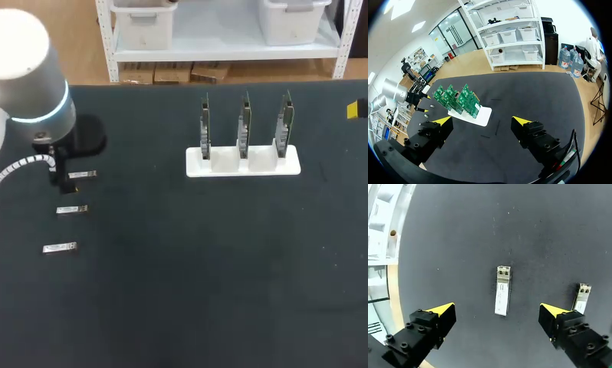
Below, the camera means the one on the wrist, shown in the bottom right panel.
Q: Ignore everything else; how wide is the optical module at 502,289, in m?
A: I'd put it at 0.016m.
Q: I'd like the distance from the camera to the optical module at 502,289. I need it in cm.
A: The depth is 12.8cm.
